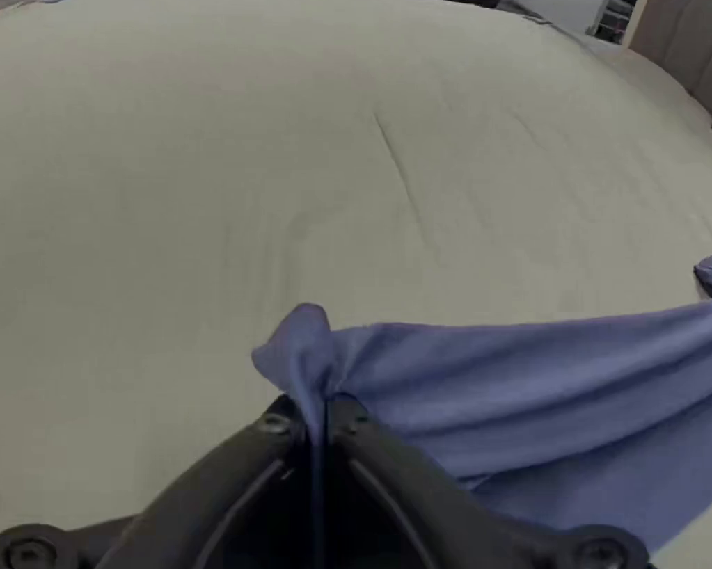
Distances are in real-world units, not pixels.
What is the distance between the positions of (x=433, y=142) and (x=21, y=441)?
0.432 m

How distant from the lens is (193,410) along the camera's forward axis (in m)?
0.204

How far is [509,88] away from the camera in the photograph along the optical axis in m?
0.527

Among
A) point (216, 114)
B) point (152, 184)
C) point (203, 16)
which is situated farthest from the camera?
point (203, 16)

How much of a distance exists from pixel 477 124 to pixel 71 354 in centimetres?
46.1

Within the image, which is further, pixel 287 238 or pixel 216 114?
pixel 216 114

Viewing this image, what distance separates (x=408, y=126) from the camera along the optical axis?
1.326 ft

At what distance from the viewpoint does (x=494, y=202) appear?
353mm

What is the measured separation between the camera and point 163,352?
0.218m

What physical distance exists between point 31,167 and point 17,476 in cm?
28.4

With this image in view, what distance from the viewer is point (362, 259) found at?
28.7 cm

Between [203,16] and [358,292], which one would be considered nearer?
[358,292]

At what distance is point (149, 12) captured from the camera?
537mm

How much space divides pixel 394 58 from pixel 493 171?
0.265 meters

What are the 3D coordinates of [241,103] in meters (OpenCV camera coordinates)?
(-0.121, -0.193, 0.382)

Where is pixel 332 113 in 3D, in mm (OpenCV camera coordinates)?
(-23, -183, 395)

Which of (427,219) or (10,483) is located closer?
(10,483)

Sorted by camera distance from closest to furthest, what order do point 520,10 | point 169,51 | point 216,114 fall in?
point 216,114 → point 169,51 → point 520,10

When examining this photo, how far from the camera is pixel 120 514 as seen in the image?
16.2 centimetres

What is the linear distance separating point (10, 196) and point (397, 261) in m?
0.344

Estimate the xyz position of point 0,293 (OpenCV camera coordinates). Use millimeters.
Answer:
(-253, 17, 209)

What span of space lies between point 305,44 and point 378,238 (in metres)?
0.380

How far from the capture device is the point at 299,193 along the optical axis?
0.315 m
